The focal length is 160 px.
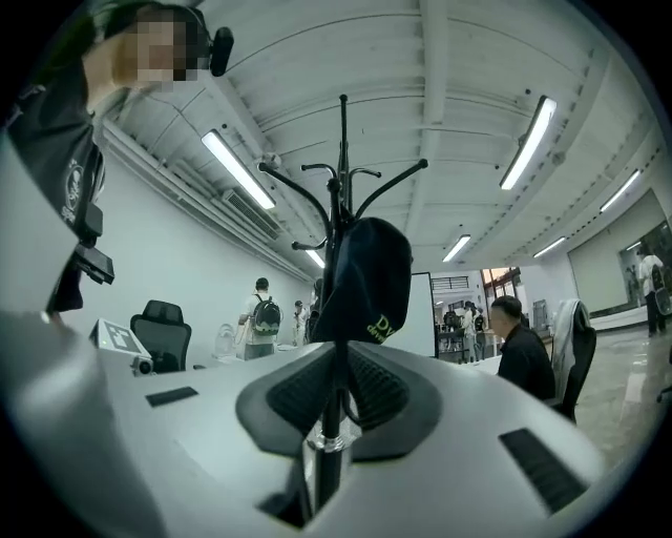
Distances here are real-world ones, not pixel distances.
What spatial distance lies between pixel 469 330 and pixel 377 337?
4.56 m

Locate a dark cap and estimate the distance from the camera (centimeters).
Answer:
[362,274], 22.3 centimeters

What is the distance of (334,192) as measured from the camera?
0.723ft

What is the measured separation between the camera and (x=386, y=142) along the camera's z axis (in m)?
1.47

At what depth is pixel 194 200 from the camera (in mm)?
1805

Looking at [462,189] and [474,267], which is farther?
[474,267]

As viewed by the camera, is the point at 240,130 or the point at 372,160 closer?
the point at 240,130

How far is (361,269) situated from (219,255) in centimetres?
328.5

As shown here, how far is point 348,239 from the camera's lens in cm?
25.8

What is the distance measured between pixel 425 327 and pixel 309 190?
238.2 cm

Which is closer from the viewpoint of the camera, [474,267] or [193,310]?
[193,310]

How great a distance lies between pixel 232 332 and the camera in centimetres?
239.7

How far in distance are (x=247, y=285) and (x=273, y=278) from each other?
91.9cm

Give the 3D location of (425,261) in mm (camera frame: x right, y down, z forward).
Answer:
(2621, -70, 4229)

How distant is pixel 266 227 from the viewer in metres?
2.84

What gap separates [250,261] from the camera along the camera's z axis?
3390 millimetres

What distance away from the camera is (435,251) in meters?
3.87

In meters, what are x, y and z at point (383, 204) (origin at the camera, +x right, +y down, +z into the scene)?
(0.812, -0.990, 2.501)
